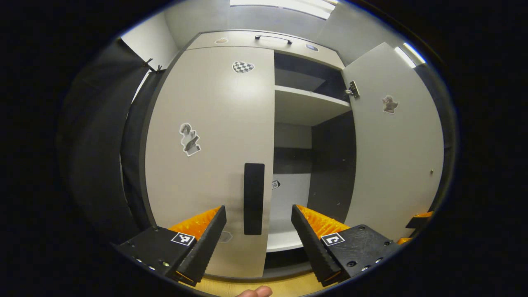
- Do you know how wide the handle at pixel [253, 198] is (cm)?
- 2.9 cm.
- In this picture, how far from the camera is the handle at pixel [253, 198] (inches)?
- 7.2 in.
